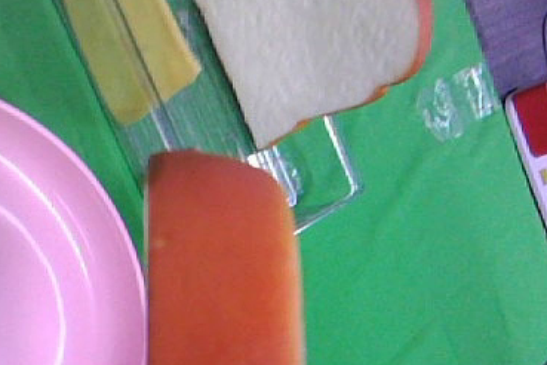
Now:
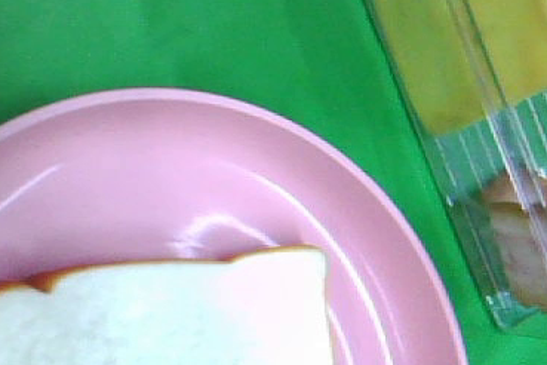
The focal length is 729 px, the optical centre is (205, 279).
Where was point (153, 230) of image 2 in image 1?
out of view
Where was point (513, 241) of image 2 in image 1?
hidden
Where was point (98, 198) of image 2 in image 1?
out of view
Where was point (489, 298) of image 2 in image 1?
hidden
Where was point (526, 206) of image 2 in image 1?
hidden
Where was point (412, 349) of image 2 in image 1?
[109, 275]
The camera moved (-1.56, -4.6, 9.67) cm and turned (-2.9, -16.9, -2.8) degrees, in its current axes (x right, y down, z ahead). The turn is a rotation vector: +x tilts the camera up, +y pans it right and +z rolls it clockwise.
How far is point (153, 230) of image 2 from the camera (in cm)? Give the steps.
Match in image 1: out of view, so can't triangulate
Depth ≈ 24.4 cm
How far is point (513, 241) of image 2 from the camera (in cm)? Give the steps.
Match in image 1: hidden, so can't triangulate
Depth ≈ 28.9 cm
